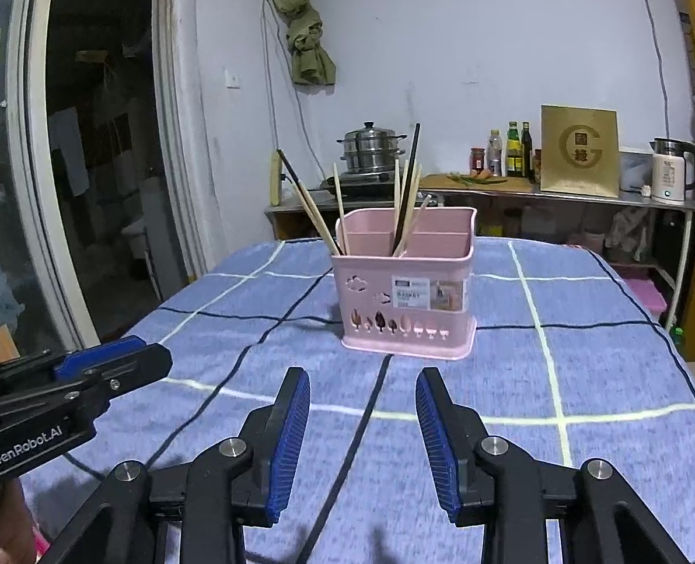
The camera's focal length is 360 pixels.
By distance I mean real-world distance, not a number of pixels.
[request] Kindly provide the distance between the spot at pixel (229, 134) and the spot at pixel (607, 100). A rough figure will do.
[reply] 65 in
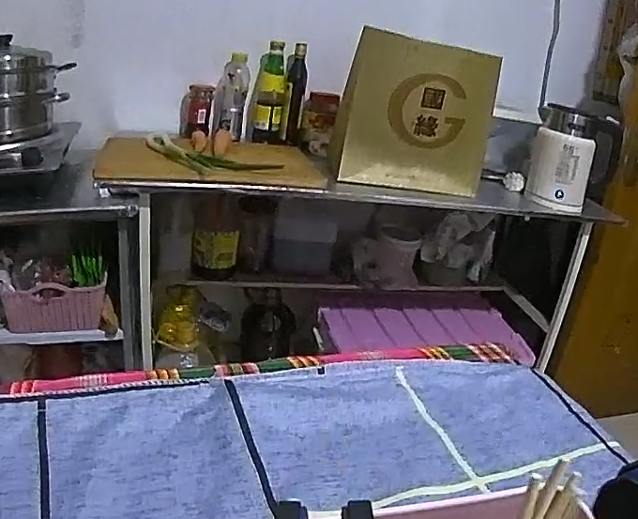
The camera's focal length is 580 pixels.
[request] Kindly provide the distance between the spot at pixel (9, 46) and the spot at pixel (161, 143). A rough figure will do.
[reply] 16 in
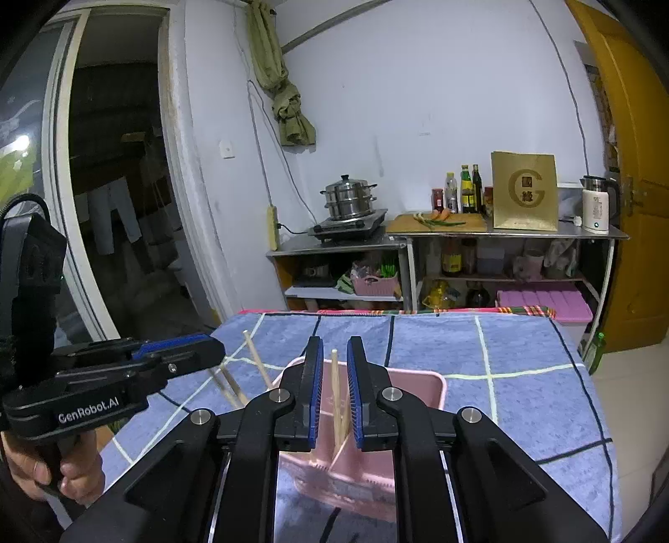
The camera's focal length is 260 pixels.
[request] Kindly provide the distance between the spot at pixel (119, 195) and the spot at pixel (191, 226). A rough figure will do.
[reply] 66 in
